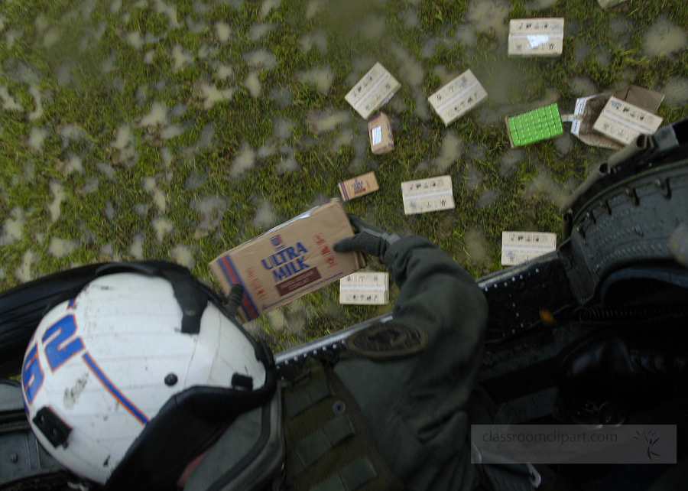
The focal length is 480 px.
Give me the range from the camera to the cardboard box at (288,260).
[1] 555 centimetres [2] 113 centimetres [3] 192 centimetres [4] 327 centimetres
2
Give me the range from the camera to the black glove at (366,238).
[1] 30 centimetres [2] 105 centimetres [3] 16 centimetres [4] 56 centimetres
2
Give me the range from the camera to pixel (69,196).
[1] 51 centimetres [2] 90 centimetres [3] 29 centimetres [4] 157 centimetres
4
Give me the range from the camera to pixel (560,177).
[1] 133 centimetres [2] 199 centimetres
1
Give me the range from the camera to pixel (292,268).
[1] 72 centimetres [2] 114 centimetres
2
